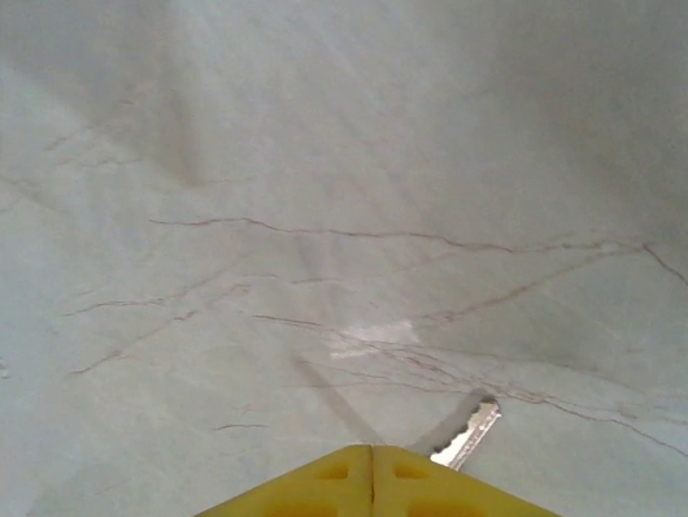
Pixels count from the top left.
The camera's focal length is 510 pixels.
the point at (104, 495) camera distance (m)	0.181
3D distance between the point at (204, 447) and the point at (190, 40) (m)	0.110
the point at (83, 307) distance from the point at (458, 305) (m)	0.106
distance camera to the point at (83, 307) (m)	0.145
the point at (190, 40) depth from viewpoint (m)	0.103
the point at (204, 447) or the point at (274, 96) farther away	point at (204, 447)
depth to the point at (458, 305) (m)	0.102
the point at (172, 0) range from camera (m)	0.101
